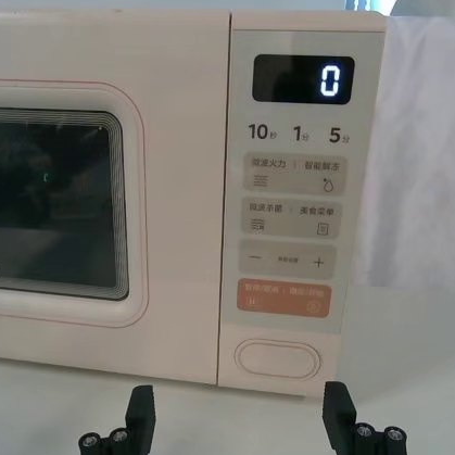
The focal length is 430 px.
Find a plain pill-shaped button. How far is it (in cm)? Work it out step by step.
Position in the image: (279, 358)
Endpoints: (234, 354), (321, 363)
Span in pixels = √((321 − 234)² + (363 − 354)²) = 87 px
Actual span ≈ 5.8 cm
Depth = focal length × actual span ÷ span in pixels = 430 × 5.8 ÷ 87 = 28.7 cm
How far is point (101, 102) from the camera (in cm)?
24.7
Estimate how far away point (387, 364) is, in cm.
35.9
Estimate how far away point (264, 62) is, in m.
0.23
